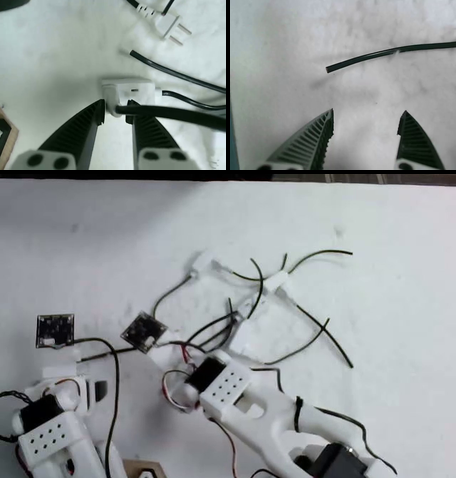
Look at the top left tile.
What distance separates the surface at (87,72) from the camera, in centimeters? Around 14.9 cm.
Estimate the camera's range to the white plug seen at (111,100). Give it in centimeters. Around 13.1 cm.
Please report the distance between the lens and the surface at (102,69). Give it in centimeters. Around 15.0 cm.
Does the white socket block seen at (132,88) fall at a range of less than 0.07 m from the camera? No.
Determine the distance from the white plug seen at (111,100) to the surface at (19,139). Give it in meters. Around 0.102 m.
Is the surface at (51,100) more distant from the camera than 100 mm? Yes.
